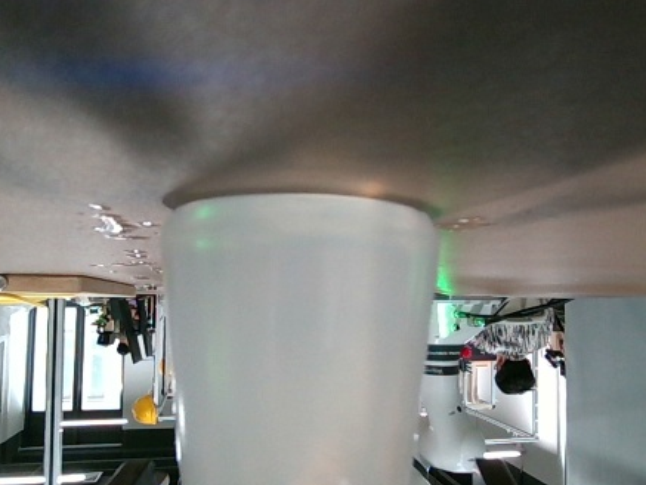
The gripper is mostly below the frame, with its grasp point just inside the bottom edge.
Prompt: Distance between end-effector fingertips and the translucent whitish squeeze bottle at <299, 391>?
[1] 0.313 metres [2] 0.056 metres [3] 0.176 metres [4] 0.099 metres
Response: 2

